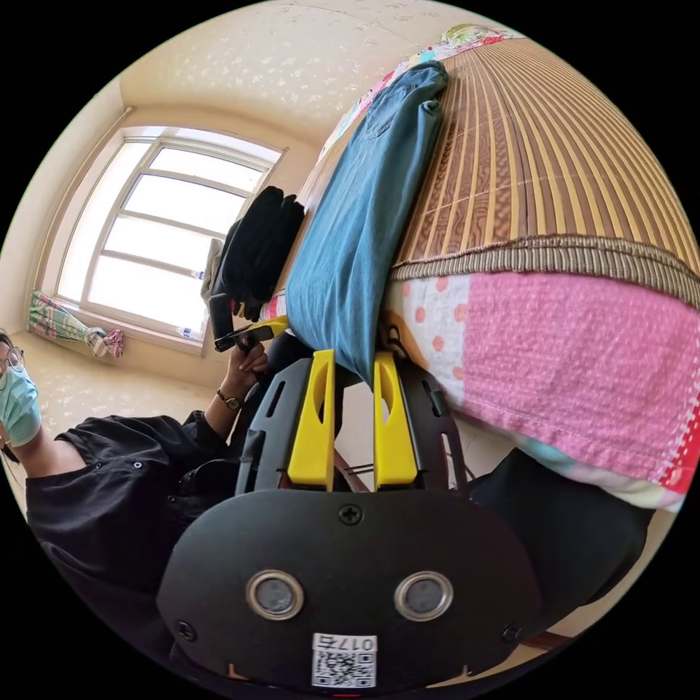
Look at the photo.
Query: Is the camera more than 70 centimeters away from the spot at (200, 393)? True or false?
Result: True.
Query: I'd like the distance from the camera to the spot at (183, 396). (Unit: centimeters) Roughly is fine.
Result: It's 127 centimeters away.
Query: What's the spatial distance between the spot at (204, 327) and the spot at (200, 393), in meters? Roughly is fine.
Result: I get 0.55 meters.
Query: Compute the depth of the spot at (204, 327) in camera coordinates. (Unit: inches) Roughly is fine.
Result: About 57 inches.
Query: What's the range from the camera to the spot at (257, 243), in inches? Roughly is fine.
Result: Roughly 20 inches.
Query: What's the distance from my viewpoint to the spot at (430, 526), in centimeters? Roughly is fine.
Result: 4 centimeters or so.
